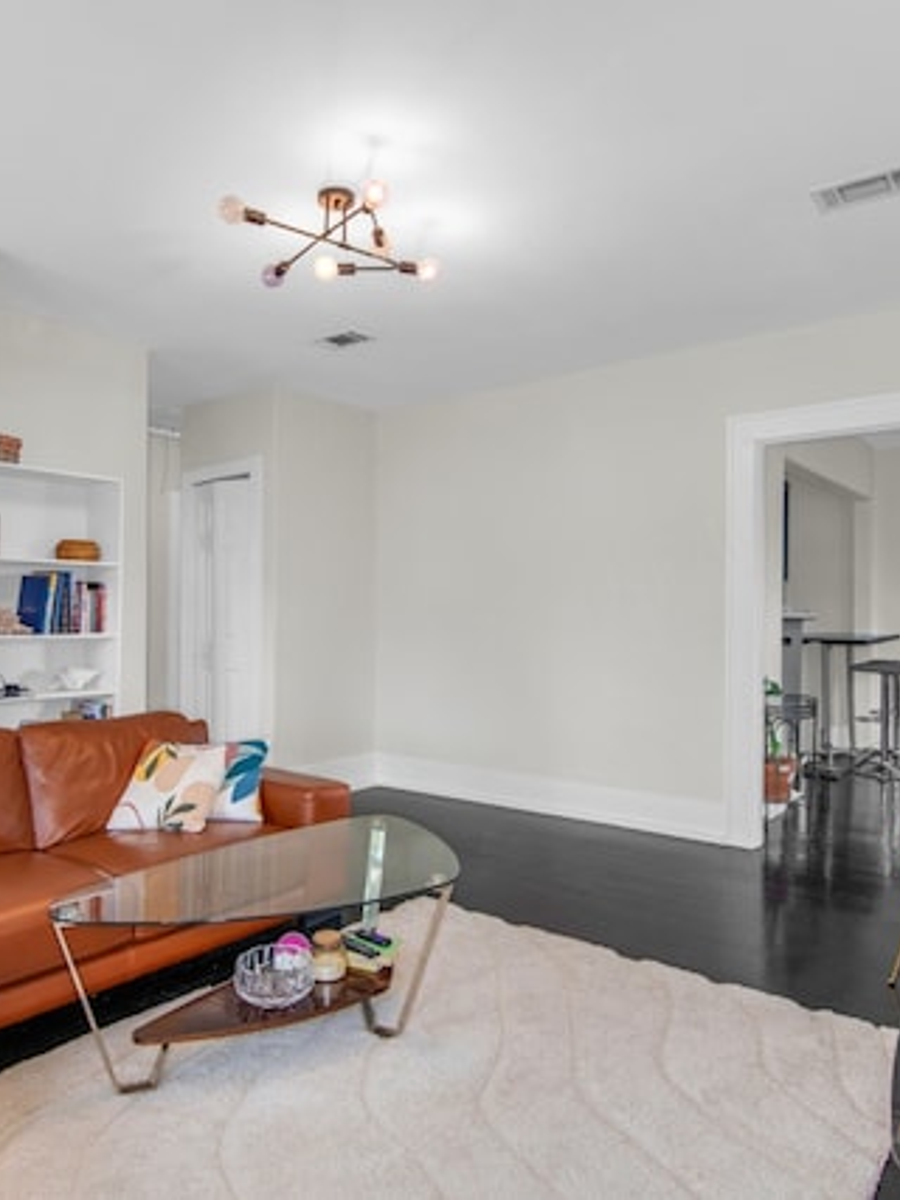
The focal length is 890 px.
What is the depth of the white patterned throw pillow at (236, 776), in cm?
322.5
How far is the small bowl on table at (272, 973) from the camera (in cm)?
230.9
